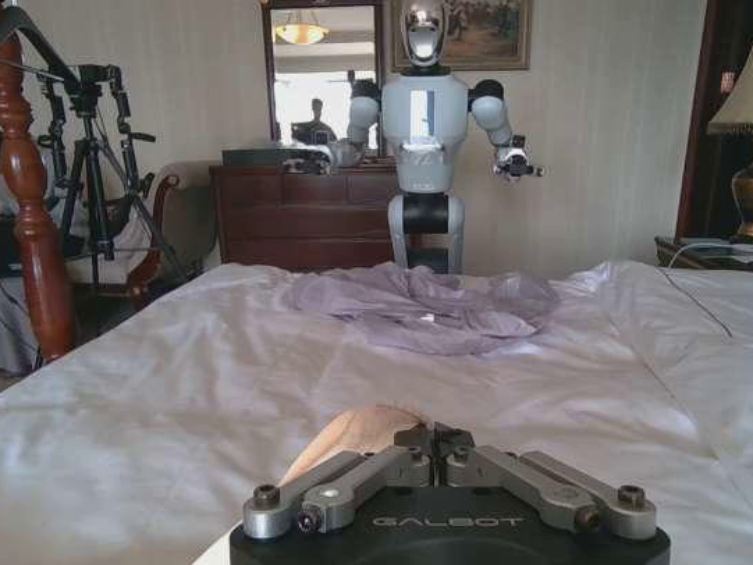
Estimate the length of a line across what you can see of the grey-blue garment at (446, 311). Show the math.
Real span ≈ 60.3 cm
Endpoints: (287, 298), (545, 320)
Apparent span = sqrt((545 - 287)^2 + (320 - 298)^2) = 259 px
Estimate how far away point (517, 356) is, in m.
0.99
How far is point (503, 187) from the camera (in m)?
3.40
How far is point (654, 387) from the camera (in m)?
0.82
